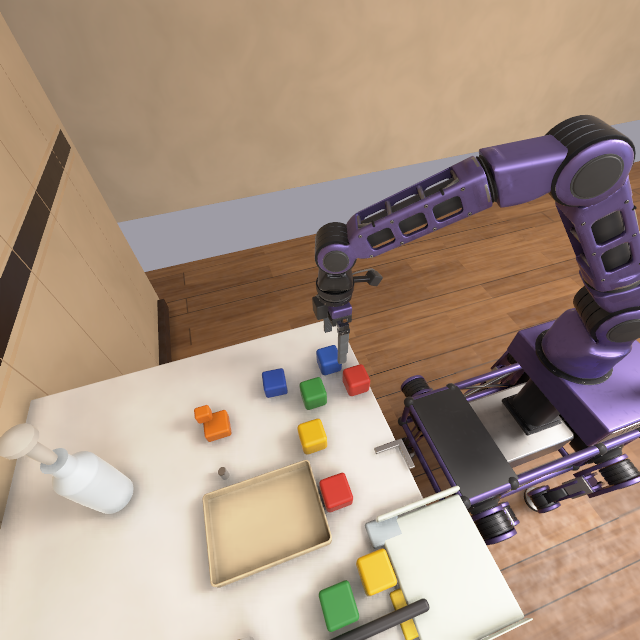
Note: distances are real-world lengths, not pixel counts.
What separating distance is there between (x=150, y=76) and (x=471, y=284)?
2.422 metres

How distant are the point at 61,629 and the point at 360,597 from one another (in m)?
0.462

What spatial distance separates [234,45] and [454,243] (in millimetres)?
1947

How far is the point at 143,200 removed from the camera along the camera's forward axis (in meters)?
2.741

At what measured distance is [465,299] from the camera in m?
2.144

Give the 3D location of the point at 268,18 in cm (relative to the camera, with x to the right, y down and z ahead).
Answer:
(-32.2, -188.3, 218.0)

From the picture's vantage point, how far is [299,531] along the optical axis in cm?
60.7

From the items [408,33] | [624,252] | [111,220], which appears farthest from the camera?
[408,33]

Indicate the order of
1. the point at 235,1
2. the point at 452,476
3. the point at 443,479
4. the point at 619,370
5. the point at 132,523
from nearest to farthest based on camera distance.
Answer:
the point at 132,523, the point at 619,370, the point at 452,476, the point at 443,479, the point at 235,1

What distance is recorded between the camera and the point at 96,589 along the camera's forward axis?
0.566 metres

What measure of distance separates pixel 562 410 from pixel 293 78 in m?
2.640

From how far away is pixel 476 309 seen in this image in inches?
82.22

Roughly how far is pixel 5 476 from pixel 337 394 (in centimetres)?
66.4

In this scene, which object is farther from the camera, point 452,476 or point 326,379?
point 452,476

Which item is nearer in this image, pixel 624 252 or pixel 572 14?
pixel 624 252

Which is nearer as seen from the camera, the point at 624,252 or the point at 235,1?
the point at 624,252

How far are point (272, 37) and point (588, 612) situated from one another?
3.255m

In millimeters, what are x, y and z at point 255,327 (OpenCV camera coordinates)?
(-379, 44, 2054)

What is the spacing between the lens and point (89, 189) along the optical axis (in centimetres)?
150.1

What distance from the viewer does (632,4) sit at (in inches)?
111.35

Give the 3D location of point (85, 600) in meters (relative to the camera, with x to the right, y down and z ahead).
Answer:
(-0.375, 0.448, 0.558)

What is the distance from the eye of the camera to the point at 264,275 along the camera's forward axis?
234.4 cm

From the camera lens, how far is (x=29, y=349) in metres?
0.836
